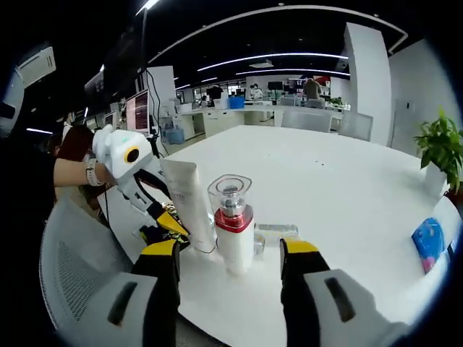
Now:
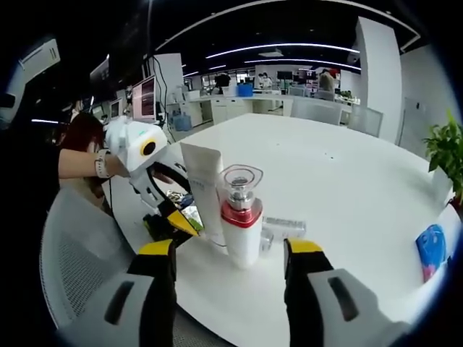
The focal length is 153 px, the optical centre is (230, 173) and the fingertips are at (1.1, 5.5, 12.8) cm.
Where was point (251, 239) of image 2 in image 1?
[244, 244]
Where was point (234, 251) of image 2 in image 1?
[228, 256]
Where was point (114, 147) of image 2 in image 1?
[101, 155]
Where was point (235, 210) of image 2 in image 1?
[227, 217]
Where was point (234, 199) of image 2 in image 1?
[225, 206]
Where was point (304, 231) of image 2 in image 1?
[296, 234]
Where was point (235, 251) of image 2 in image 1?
[228, 256]
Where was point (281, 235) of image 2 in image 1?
[274, 238]
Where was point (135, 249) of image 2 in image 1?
[133, 259]
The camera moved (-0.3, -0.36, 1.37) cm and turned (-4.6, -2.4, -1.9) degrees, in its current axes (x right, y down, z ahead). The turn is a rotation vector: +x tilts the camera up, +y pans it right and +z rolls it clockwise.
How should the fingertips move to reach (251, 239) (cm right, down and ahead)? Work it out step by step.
In image 1: (244, 244)
Lens distortion: too large to triangulate
Estimated depth ≈ 15.9 cm
Right of the camera ≈ 2.4 cm
Down from the camera ≈ 7.4 cm
From the fingertips = (right, down, depth) − fingertips = (2.4, 7.4, 15.9) − (1.1, 5.5, 12.8) = (1.3, 1.9, 3.1) cm
Between the fingers? no
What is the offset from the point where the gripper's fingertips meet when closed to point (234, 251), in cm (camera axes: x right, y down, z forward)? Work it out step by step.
In image 1: (228, 256)
Lens distortion: too large to triangulate
Estimated depth ≈ 17.8 cm
Right of the camera ≈ 0.6 cm
Down from the camera ≈ 10.0 cm
From the fingertips = (right, down, depth) − fingertips = (0.6, 10.0, 17.8) − (1.1, 5.5, 12.8) = (-0.5, 4.5, 5.0) cm
Between the fingers? no
